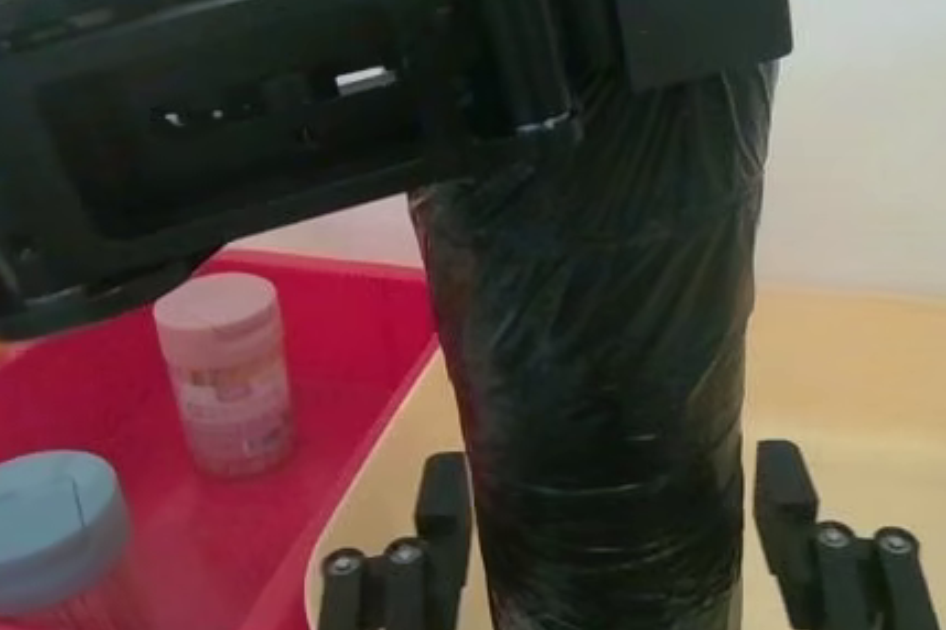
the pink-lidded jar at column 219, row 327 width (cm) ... 4.5
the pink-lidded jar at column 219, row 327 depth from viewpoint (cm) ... 35.1
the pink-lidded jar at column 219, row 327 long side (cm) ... 9.0
